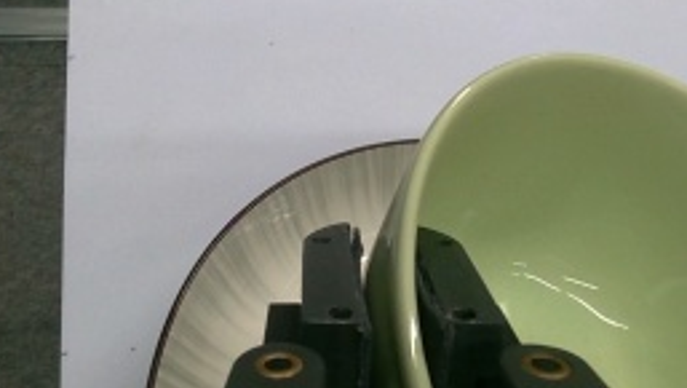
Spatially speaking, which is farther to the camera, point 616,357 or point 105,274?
point 105,274

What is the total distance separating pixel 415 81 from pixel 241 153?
0.287 ft

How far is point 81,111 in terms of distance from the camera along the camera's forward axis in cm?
21.2

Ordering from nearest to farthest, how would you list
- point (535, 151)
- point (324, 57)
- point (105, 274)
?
point (535, 151), point (105, 274), point (324, 57)

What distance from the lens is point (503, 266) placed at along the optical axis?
149 millimetres

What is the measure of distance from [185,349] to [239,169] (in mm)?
85

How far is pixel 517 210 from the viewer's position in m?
0.138

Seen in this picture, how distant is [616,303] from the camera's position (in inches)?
5.67

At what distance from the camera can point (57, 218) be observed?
0.870 metres

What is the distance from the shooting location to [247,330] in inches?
6.24

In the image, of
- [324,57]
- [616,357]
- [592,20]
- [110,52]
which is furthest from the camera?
[592,20]

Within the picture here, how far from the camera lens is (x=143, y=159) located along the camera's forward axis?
0.204 metres

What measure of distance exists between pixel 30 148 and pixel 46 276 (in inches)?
9.79

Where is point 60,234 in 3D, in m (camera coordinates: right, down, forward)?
(-0.428, 0.061, 0.856)

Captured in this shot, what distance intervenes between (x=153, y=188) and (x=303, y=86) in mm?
78

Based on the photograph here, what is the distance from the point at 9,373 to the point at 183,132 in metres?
0.682

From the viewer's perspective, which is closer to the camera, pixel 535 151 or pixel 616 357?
pixel 535 151

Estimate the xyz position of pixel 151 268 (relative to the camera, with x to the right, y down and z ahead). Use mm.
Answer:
(-61, 24, 179)

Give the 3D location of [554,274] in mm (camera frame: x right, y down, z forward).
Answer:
(54, 21, 149)

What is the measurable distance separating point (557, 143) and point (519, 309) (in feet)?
0.163

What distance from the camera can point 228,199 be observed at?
0.658ft

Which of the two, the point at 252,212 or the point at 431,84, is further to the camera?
the point at 431,84

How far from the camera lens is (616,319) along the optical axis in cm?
14.5
